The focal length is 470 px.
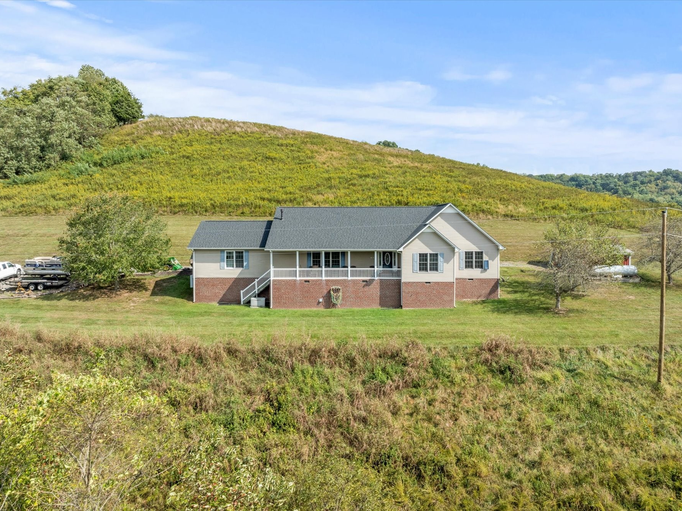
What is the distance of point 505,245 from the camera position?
42267 millimetres

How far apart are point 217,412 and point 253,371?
2.48 metres

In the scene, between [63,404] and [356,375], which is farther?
[356,375]

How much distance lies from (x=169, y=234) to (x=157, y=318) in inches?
804

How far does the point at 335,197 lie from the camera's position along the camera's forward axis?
184 ft

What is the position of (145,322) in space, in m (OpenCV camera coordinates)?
(-10.40, 3.57, 25.29)

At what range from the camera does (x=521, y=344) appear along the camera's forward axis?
71.0 ft

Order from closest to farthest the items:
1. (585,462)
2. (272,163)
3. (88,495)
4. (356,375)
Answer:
(88,495) → (585,462) → (356,375) → (272,163)

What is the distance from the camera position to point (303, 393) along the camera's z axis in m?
20.0

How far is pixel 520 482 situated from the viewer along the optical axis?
53.0 feet

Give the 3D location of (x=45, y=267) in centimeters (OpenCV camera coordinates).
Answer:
(-2043, 79, 3289)

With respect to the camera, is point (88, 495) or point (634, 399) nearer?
point (88, 495)

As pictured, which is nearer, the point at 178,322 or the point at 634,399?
the point at 634,399

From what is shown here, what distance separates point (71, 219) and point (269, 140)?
51.4m

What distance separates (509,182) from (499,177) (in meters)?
4.22

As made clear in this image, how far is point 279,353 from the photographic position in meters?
21.6

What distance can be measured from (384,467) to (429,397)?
3.88 m

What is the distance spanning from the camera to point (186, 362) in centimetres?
2129

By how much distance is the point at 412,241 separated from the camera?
92.3 ft

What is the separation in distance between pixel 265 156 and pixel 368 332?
52080 mm

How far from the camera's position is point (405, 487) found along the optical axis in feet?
53.4

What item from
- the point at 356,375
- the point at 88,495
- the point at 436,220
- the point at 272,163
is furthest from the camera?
the point at 272,163

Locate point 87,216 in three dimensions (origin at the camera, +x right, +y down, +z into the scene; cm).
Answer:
(-1574, -243, 2960)
